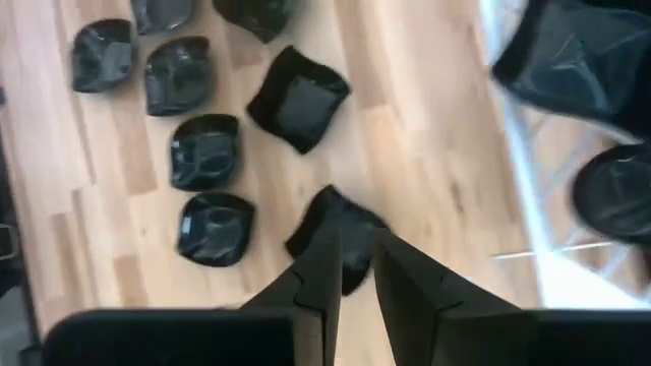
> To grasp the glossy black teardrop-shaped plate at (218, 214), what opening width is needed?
8.4 cm
